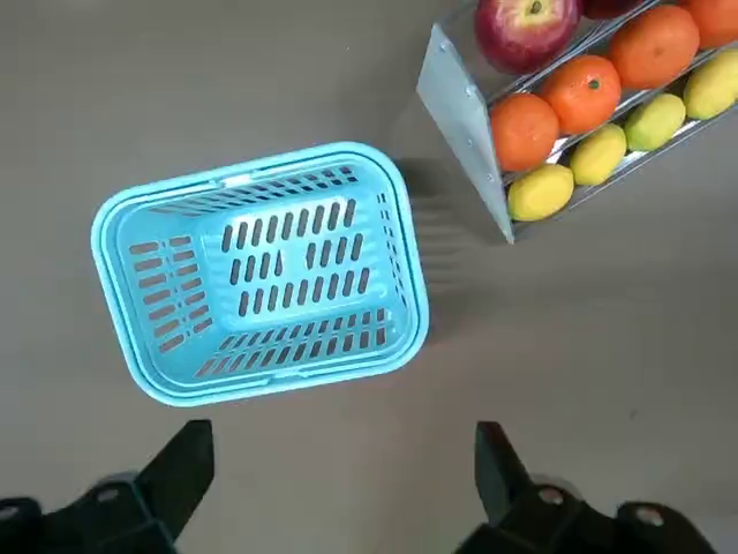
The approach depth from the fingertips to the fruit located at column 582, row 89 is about 11.9 inches.
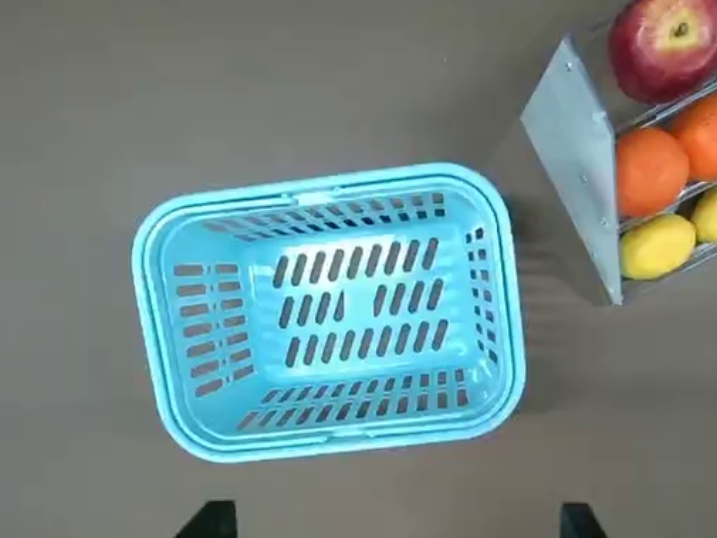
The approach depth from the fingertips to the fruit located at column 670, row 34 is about 9.3 inches.
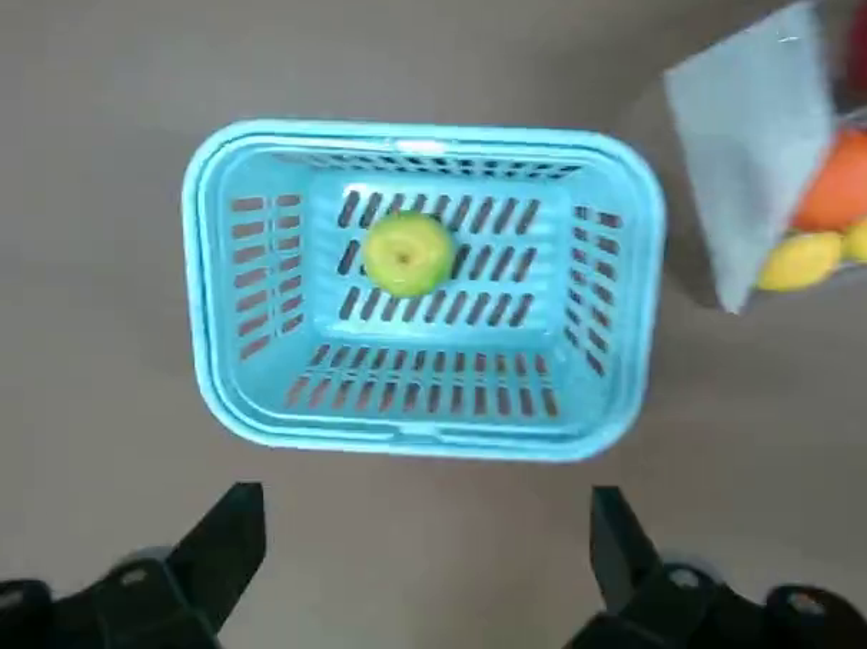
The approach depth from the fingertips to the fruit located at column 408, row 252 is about 13.3 inches.
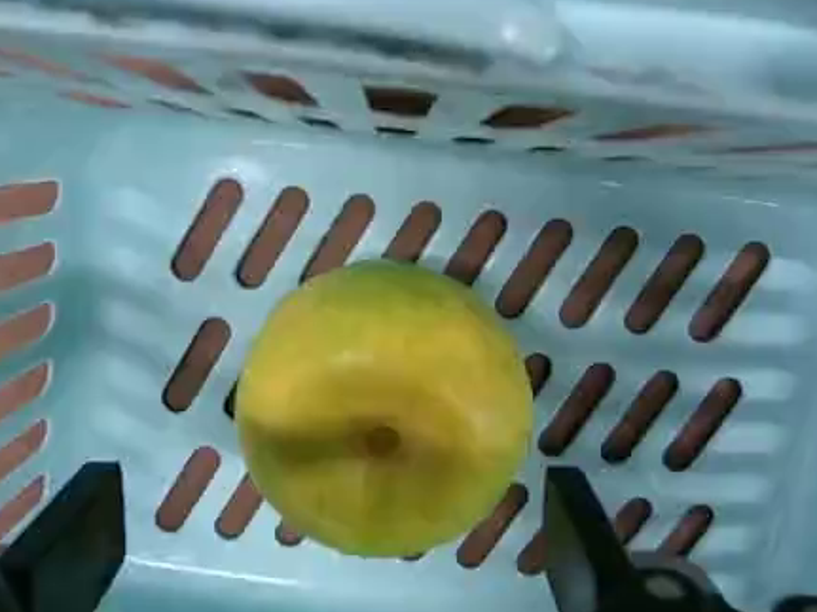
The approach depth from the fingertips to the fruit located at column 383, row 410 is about 1.0 inches.
